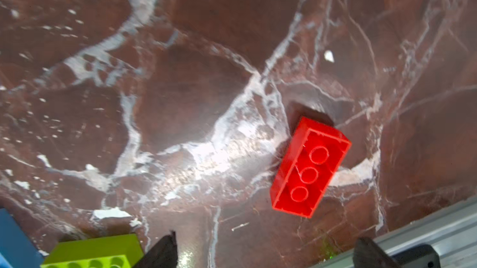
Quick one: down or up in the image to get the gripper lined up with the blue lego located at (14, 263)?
down
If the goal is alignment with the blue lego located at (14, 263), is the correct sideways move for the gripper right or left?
left
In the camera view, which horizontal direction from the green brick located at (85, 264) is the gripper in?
right
